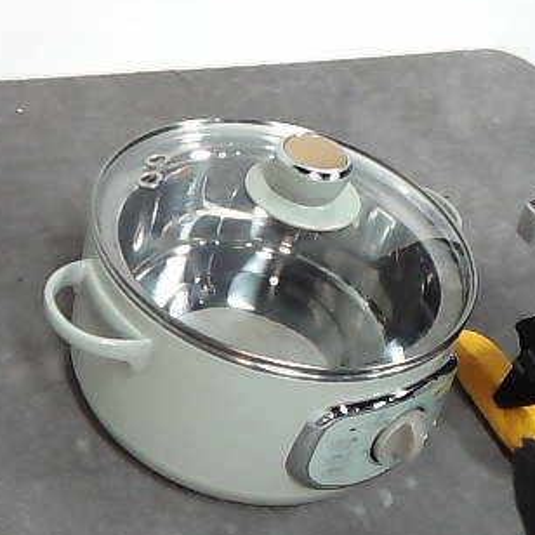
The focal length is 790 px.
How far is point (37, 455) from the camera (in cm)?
48.8
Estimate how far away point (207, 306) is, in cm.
57.3
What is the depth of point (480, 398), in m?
0.588
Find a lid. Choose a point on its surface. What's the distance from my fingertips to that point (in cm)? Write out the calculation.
Where the fingertips would meet: pixel (250, 469), depth ~ 13.3 cm
Lid: pixel (270, 273), depth ~ 57.4 cm
Forward = object depth - fingertip depth = 57.4 - 13.3 = 44.1 cm
Right of the fingertips ~ 1.4 cm
Down from the fingertips ~ -5.4 cm
Total distance = sqrt(forward**2 + right**2 + down**2) = sqrt(44.1**2 + 1.4**2 + (-5.4)**2) = 44.5 cm
